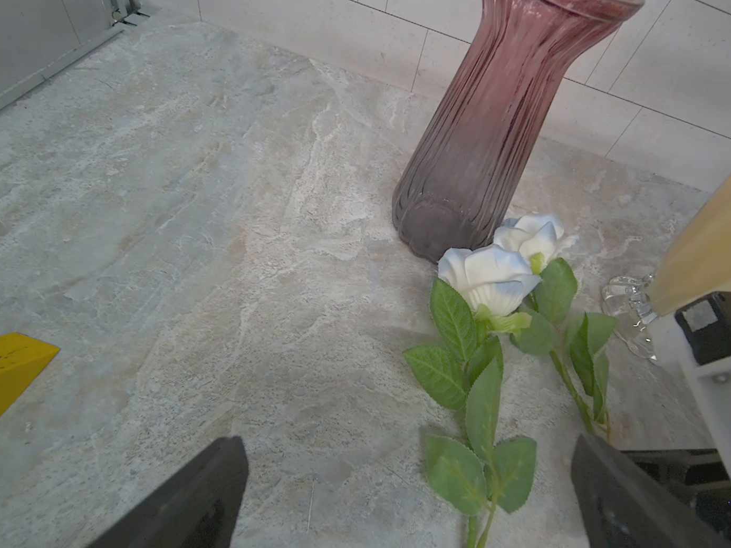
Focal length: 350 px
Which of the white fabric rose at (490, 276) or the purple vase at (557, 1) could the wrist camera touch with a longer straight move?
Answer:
the white fabric rose
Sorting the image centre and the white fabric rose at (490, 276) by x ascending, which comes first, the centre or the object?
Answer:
the centre
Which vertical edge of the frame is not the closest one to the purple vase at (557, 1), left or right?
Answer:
left
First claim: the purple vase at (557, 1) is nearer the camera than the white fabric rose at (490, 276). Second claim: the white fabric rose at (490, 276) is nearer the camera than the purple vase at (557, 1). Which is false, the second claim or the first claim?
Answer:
the second claim
